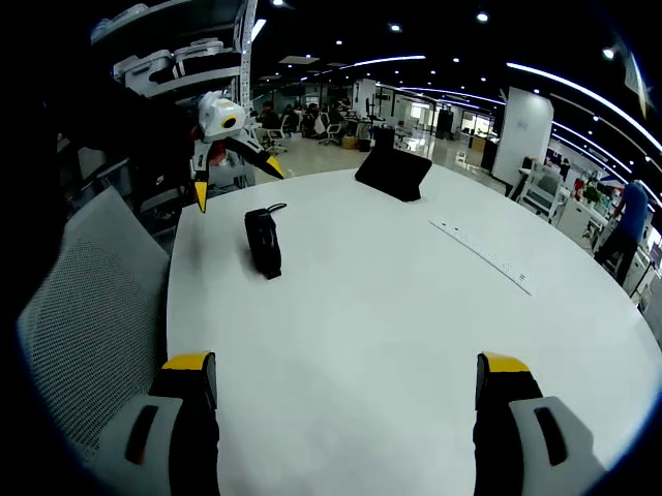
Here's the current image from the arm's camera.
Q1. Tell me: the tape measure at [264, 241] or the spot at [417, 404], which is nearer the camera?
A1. the spot at [417, 404]

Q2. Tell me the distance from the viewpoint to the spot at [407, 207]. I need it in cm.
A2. roughly 56.4 cm

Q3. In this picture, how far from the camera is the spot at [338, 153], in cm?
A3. roughly 403.0 cm

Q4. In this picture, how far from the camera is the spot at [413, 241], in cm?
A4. roughly 43.4 cm

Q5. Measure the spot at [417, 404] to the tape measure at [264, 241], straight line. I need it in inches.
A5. roughly 11.9 in

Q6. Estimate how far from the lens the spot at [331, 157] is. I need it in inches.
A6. roughly 148.2 in

